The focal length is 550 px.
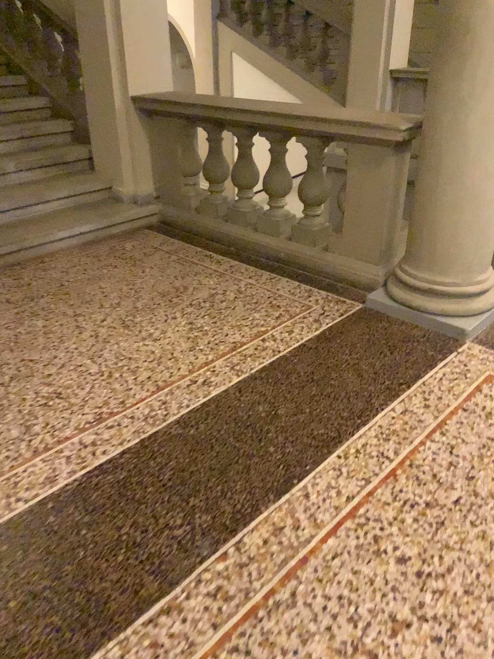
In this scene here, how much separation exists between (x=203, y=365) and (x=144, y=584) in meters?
1.05

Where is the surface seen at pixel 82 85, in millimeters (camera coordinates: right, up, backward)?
(-1162, 1685, -3900)

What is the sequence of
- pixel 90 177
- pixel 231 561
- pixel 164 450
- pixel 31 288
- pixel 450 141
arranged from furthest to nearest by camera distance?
pixel 90 177 > pixel 31 288 > pixel 450 141 > pixel 164 450 > pixel 231 561

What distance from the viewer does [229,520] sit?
1607 mm

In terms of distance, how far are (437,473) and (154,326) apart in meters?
1.45

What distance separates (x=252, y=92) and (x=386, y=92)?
1.09 m

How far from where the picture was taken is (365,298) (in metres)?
2.81

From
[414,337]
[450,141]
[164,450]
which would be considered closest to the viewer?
[164,450]

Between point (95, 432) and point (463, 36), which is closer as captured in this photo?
point (95, 432)

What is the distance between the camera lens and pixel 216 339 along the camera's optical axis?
253 centimetres

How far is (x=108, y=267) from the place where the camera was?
333 centimetres

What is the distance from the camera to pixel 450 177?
91.8 inches

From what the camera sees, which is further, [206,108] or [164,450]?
[206,108]

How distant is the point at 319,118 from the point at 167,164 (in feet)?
4.44

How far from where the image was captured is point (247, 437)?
1.94 m

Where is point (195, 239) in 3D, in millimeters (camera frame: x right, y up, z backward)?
(-343, 563, -3732)

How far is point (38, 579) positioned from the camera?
143cm

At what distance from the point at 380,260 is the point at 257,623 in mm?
1922

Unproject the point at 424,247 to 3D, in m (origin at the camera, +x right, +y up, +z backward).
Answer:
(0.83, 0.35, -2.56)

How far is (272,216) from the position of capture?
3377 millimetres

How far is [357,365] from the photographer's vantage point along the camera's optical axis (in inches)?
92.4

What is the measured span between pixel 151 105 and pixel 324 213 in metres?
1.39

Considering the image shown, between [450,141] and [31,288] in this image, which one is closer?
[450,141]
